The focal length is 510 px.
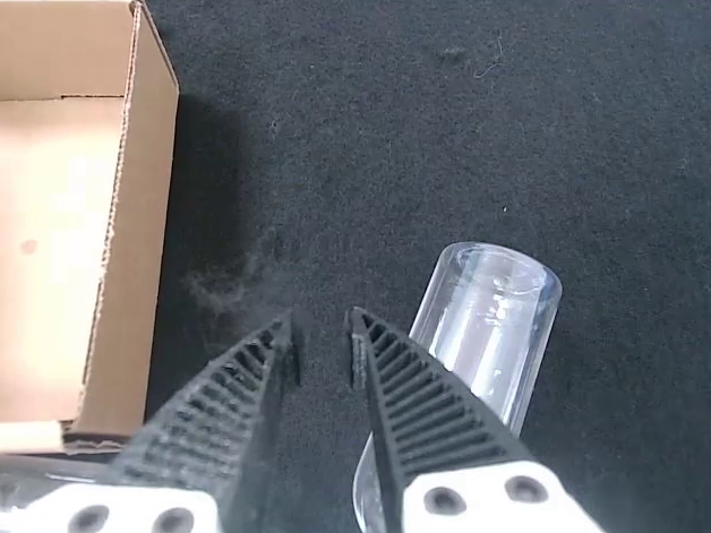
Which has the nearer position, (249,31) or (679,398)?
(679,398)

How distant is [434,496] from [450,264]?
0.361 ft

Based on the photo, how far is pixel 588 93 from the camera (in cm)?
23.2

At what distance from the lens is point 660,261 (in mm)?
204

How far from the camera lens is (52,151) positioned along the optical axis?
220 mm

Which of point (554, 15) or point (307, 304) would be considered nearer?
point (307, 304)

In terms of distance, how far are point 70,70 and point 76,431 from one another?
0.15 m

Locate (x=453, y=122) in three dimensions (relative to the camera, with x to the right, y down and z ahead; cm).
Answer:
(4.3, -6.4, 22.7)

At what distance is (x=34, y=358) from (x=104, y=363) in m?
0.06

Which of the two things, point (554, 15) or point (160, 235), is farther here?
point (554, 15)

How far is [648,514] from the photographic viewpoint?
0.566 ft

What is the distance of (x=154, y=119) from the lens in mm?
193

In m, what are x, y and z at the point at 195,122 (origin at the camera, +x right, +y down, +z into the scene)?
(-0.071, -0.064, 0.227)

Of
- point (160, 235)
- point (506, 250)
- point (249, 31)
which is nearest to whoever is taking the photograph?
point (506, 250)

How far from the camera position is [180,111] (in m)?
0.23

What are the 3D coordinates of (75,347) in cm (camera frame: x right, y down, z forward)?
(-10.4, 3.0, 19.0)

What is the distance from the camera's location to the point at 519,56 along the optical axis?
9.43 inches

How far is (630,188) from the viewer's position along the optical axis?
215mm

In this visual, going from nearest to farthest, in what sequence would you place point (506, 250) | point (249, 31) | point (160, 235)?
point (506, 250), point (160, 235), point (249, 31)

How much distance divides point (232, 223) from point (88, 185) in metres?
0.06

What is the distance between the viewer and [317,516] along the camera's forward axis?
172 mm

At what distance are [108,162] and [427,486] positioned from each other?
197mm

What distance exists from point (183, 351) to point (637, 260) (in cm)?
17.9
